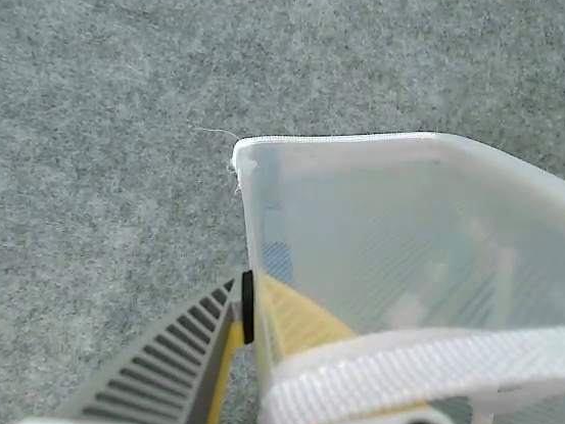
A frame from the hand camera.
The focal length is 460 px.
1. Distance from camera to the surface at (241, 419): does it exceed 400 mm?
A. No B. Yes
A. No
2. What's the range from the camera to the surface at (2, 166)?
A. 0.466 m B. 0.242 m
B. 0.242 m
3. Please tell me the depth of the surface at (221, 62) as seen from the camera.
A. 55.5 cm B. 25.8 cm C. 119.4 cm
B. 25.8 cm
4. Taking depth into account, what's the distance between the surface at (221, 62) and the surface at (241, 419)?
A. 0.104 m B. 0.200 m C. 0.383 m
B. 0.200 m
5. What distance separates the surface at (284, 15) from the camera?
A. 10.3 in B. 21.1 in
A. 10.3 in
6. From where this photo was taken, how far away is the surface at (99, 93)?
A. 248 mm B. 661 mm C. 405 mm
A. 248 mm
